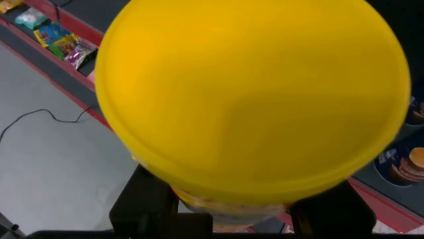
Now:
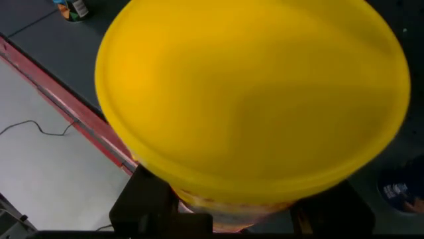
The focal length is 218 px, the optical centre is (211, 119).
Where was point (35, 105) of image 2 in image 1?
[47, 94]
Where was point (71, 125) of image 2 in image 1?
[85, 111]
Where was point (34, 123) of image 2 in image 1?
[47, 111]
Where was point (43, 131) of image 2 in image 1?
[56, 119]
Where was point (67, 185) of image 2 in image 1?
[84, 168]
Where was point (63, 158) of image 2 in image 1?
[78, 143]
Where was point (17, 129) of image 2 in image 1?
[30, 117]
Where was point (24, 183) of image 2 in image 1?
[41, 167]
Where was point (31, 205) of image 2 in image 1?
[49, 187]
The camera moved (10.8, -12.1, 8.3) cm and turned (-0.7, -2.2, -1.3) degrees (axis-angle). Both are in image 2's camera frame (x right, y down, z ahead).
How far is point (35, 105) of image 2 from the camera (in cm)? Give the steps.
In image 1: (47, 94)
Lens distortion: small
Without the rotation = (47, 94) rotated by (0.7, 2.2, 1.3) degrees = (60, 88)
Shift in x = 60 - 35 = 25 px
Pixels from centre = 60 - 211 = -151 px
Depth = (focal length × move right - pixels from centre × move ahead) / shift = (218 × 10.8 - (-151) × 8.3) / 25 = (2354.4 - (-1253.3)) / 25 = 3607.7 / 25 = 144.3 cm
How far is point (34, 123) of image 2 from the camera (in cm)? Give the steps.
In image 1: (47, 111)
Lens distortion: small
Without the rotation = (47, 111) rotated by (0.7, 2.2, 1.3) degrees = (60, 105)
Shift in x = 60 - 34 = 26 px
Pixels from centre = 60 - 211 = -151 px
Depth = (focal length × move right - pixels from centre × move ahead) / shift = (218 × 10.8 - (-151) × 8.3) / 26 = (2354.4 - (-1253.3)) / 26 = 3607.7 / 26 = 138.8 cm
